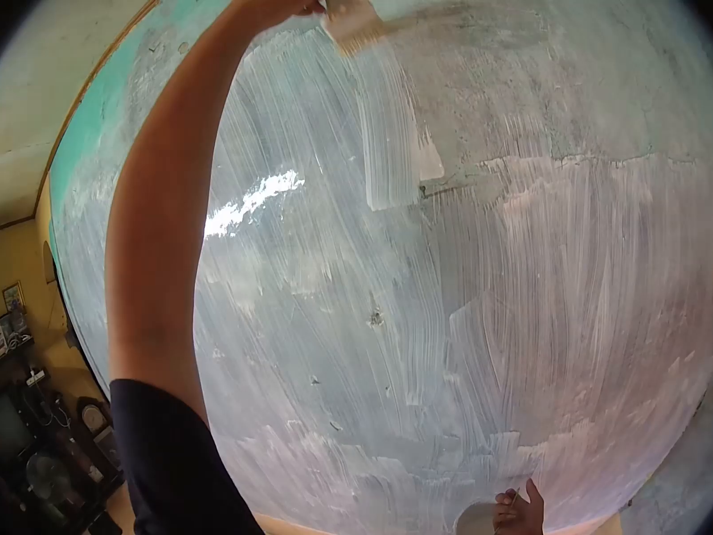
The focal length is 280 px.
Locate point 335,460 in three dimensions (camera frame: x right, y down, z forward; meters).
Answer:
(-0.053, 0.467, 0.546)

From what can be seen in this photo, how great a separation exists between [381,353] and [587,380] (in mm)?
401

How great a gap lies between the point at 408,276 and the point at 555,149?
277 mm

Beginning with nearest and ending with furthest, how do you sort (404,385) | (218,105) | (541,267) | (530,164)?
(218,105), (530,164), (541,267), (404,385)

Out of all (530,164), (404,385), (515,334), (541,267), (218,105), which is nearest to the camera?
(218,105)

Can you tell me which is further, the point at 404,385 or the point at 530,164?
the point at 404,385

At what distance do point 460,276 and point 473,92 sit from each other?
0.251 m

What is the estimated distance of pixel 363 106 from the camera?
321 millimetres

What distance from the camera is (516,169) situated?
29.3cm

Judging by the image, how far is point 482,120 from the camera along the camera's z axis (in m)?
0.286

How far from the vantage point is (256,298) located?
0.460 metres

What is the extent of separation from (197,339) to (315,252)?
1.282 feet

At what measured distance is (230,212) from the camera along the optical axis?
42.7 cm

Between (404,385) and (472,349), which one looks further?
(404,385)

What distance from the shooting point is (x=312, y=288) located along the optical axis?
1.386ft

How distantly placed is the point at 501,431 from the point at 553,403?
4.55 inches

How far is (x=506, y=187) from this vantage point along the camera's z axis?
30.4cm

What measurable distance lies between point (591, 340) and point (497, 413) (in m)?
0.216

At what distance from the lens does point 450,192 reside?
0.327 m

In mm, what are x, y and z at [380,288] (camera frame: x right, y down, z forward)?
(35, 29, 392)

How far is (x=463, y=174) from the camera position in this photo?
0.315 meters

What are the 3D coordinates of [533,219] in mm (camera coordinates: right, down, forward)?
(232, -65, 304)
